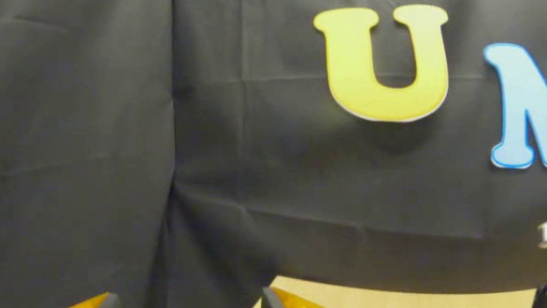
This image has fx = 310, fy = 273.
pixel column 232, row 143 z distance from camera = 37.5 inches
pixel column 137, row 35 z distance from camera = 34.7 inches
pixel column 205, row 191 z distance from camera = 39.5 inches
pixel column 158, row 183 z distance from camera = 38.9 inches
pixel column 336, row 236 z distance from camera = 31.4 inches
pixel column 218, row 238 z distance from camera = 38.4 inches
